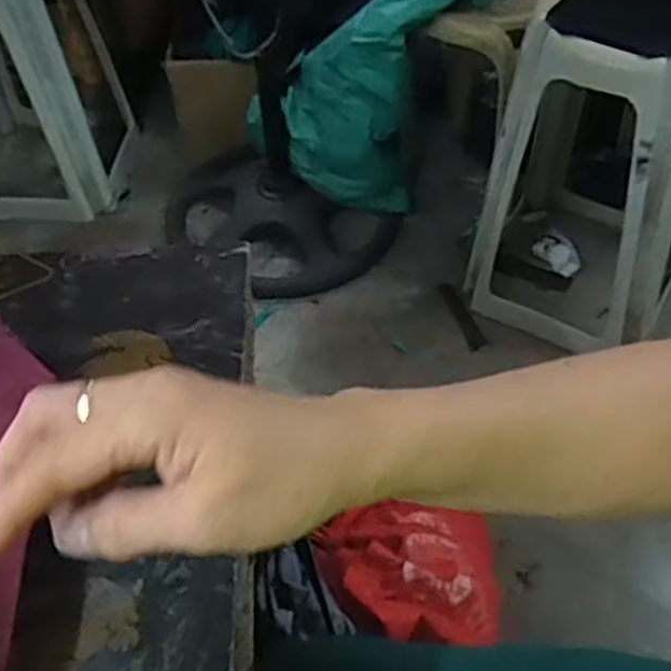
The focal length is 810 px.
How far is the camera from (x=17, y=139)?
6.212 ft

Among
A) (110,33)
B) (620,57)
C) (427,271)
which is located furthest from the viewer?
(110,33)

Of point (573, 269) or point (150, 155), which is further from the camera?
point (150, 155)

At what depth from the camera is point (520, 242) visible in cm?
159.5

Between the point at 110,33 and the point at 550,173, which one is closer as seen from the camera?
the point at 550,173

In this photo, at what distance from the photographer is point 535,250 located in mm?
1593

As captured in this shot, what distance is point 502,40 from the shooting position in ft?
4.465

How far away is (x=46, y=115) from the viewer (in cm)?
162.1

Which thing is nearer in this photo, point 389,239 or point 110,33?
point 389,239

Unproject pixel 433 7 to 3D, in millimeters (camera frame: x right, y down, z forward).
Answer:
(159, -534, 1296)

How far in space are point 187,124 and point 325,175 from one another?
462mm

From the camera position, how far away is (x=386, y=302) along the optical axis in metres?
1.515

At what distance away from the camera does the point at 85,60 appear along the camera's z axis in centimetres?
201.5

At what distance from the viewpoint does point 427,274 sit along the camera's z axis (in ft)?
5.184

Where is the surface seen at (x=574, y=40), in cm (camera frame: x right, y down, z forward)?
(32.9, -40.6, 109.0)

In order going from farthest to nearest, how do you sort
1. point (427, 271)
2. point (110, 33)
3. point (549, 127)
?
point (110, 33) → point (427, 271) → point (549, 127)

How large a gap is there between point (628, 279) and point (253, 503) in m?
1.172

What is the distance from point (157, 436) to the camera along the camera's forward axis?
286mm

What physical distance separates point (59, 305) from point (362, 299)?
3.298 ft

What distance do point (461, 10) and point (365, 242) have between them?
1.648 feet

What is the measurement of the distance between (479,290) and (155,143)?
931 mm

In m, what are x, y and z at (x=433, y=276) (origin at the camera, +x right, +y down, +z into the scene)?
(0.192, -0.116, 1.580)

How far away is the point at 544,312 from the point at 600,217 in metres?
0.310
